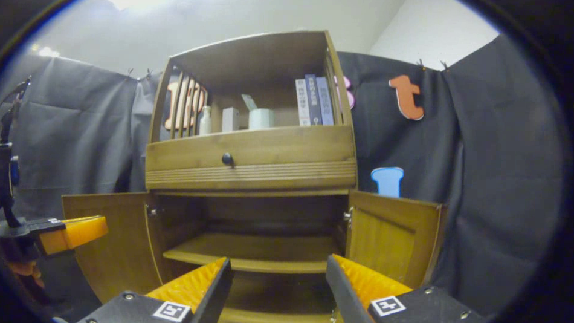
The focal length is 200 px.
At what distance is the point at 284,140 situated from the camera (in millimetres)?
217

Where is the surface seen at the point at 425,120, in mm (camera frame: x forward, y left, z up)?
(417, -374, 136)

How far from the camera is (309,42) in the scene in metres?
0.311

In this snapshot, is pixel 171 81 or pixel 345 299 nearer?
pixel 345 299

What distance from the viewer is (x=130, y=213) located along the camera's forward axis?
19.0 centimetres

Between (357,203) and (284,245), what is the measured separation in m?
0.191

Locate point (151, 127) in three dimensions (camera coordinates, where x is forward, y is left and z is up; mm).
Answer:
(247, 209, 66)

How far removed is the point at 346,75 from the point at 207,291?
1.891 feet

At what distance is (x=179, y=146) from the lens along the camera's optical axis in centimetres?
22.9

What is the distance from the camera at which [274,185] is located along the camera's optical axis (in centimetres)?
20.7

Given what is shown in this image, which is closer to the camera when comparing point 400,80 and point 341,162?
point 341,162

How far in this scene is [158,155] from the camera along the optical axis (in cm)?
22.9

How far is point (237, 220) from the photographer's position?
39.3 centimetres

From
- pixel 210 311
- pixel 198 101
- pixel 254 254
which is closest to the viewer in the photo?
pixel 210 311

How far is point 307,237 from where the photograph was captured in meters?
0.347

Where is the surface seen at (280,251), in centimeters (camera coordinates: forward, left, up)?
(27.9, 0.8, -16.3)

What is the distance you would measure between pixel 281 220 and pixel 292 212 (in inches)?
1.22

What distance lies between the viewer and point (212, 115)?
442 millimetres

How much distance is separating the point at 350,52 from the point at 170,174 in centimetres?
62.5

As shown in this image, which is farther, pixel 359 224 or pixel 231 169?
pixel 231 169

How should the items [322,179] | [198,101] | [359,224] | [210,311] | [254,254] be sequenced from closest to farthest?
[210,311] < [359,224] < [322,179] < [254,254] < [198,101]

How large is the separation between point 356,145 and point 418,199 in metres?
0.215
